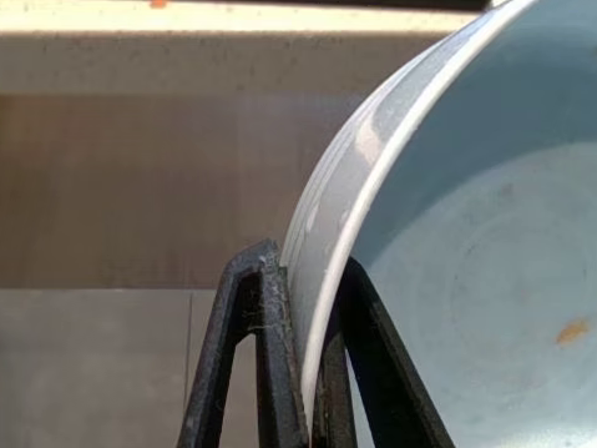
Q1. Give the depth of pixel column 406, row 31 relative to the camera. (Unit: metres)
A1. 0.442

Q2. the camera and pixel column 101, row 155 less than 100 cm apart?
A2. No.

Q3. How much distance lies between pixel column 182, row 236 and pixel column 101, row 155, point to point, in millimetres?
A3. 304

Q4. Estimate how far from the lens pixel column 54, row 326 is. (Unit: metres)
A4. 1.347

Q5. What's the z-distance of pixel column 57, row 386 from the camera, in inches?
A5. 49.4

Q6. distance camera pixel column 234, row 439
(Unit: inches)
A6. 46.5

